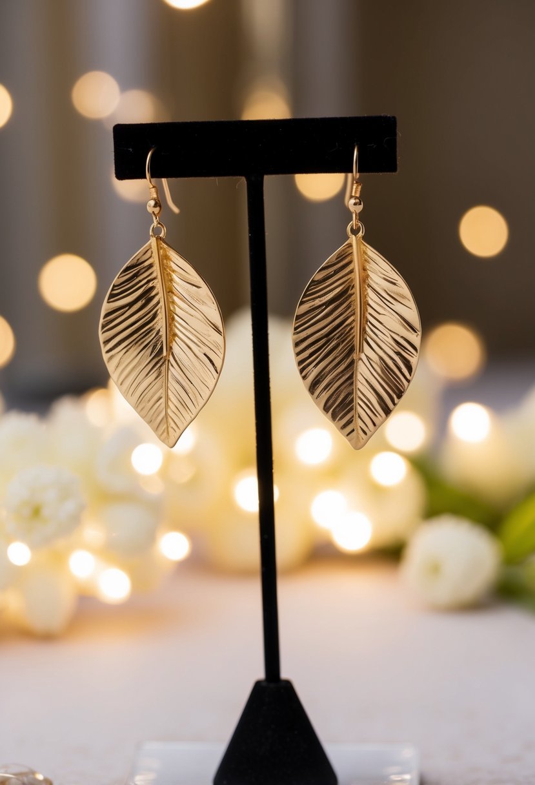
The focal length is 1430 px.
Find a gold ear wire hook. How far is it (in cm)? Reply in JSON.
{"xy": [353, 190], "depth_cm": 32.0}
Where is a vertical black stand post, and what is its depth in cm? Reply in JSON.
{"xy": [262, 417], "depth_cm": 33.1}
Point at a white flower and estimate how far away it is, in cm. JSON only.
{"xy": [451, 562], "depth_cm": 44.7}
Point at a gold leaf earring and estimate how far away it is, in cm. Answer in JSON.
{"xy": [356, 334], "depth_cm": 32.4}
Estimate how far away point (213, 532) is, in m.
0.499
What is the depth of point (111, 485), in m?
0.436
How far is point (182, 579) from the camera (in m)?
0.500
